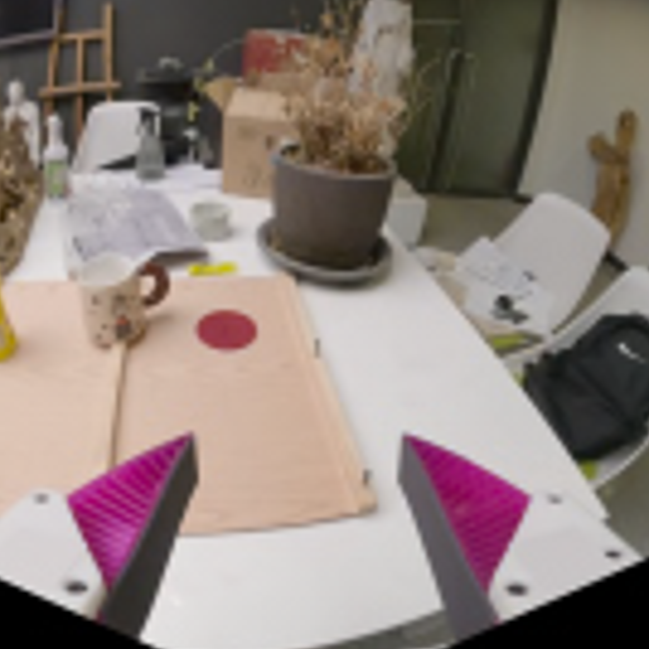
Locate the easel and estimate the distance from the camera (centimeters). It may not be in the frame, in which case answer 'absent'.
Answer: (79, 75), 189 centimetres
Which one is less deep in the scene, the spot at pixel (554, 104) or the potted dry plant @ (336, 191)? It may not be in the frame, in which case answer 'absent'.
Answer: the potted dry plant @ (336, 191)
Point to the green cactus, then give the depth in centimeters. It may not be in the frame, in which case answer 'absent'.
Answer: absent
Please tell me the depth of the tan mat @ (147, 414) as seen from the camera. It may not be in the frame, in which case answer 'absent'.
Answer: 48 centimetres
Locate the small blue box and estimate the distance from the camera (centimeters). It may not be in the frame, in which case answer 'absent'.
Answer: absent
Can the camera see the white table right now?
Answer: yes
